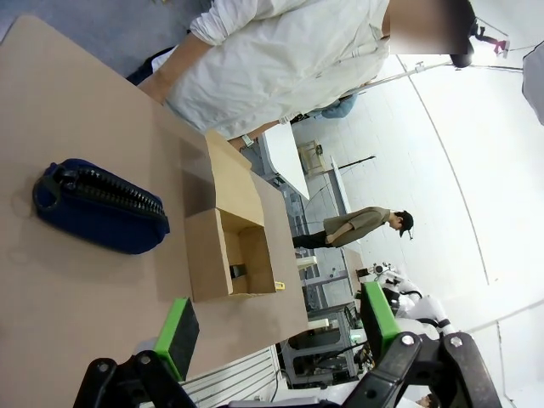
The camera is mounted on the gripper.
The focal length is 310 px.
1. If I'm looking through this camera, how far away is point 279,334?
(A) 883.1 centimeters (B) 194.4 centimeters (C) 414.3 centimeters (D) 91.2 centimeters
D
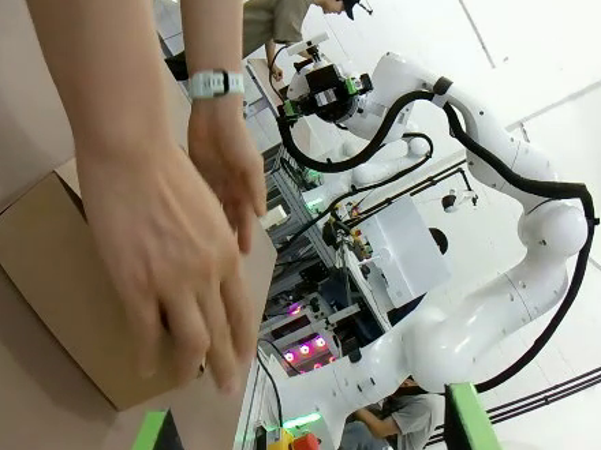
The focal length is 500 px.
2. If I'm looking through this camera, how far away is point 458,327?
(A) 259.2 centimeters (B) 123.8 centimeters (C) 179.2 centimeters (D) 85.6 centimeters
D
